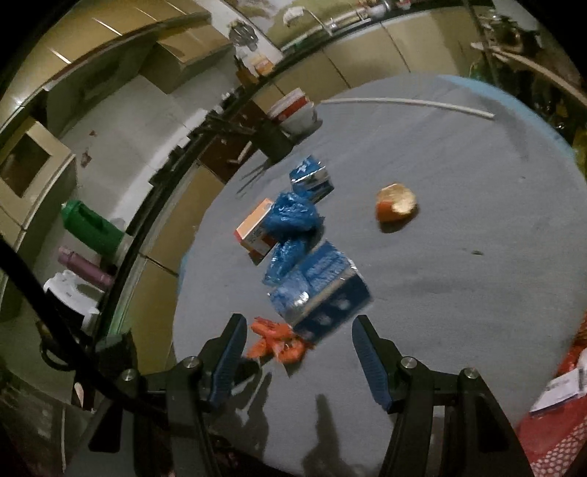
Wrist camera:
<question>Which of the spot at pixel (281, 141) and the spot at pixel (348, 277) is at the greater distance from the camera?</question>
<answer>The spot at pixel (281, 141) is deeper.</answer>
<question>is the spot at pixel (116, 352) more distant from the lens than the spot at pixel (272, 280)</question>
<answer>No.</answer>
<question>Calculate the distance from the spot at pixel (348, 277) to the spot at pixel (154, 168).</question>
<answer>Around 142.8cm, point to point.</answer>
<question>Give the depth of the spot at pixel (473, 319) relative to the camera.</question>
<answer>I'd estimate 13.7cm.</answer>
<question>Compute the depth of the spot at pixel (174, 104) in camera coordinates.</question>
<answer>About 119.1cm from the camera.</answer>
